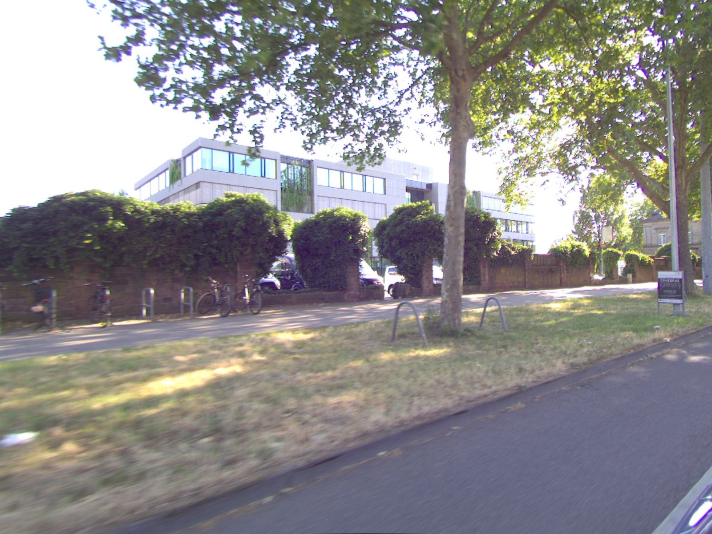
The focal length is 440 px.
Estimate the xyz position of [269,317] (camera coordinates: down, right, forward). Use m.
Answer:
(1.34, -2.33, 12.12)

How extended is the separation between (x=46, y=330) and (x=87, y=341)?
241 centimetres

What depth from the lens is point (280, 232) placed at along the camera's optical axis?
16.1 metres

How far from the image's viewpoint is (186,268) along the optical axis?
14.2 meters

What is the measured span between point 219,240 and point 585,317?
11123 millimetres

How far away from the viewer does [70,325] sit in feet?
36.1

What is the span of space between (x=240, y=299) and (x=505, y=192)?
69.9 ft

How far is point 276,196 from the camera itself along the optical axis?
5490 cm

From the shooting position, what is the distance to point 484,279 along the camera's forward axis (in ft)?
79.6

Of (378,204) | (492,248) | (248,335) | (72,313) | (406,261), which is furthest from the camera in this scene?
(378,204)

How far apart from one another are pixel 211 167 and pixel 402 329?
56233 mm

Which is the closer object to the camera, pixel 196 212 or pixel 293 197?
pixel 196 212

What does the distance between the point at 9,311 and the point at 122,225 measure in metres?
3.37

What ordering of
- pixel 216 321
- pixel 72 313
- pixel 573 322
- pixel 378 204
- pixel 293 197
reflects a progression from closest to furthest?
pixel 573 322
pixel 216 321
pixel 72 313
pixel 293 197
pixel 378 204

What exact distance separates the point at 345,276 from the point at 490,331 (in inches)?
382

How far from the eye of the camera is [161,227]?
45.2 ft

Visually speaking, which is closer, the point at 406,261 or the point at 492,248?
the point at 406,261

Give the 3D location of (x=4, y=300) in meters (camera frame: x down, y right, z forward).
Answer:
(0.82, -9.00, 11.65)

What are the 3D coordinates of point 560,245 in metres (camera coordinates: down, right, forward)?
(-1.46, 14.28, 30.23)

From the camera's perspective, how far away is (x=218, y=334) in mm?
8929

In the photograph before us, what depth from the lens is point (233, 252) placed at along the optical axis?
49.0 ft

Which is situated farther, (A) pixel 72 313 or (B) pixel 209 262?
(B) pixel 209 262

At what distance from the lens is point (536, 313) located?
1188 centimetres
